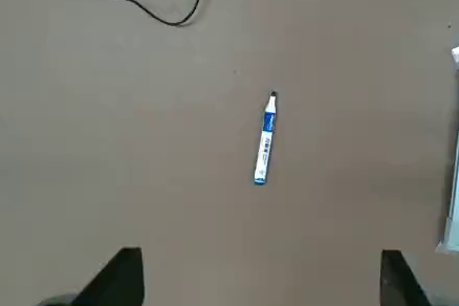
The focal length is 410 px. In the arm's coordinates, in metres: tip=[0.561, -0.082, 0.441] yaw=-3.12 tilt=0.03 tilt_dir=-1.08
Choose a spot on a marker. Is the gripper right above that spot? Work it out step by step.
Marker: at (270, 110)
Spot straight below the gripper: (289, 129)
Error right in the picture ≈ -0.027 m
Error up in the picture ≈ 0.029 m
Picture right, in the arm's axes = (cos(yaw), sin(yaw)) = (cos(-3.12), sin(-3.12)) = (-1.000, -0.022)
Picture up, in the arm's axes = (-sin(yaw), cos(yaw)) = (0.022, -1.000)
Move = error right × picture right + error up × picture up = -0.027 × (-1.000, -0.022) + 0.029 × (0.022, -1.000) = (0.028, -0.028) m
Target = tip + move = (0.561, -0.082) + (0.028, -0.028) = (0.589, -0.110) m
Distance to move = √(0.028² + (-0.028)²) = 0.040 m
Lined up (within 0.02 m)? 0.040 ≥ 0.02, so no
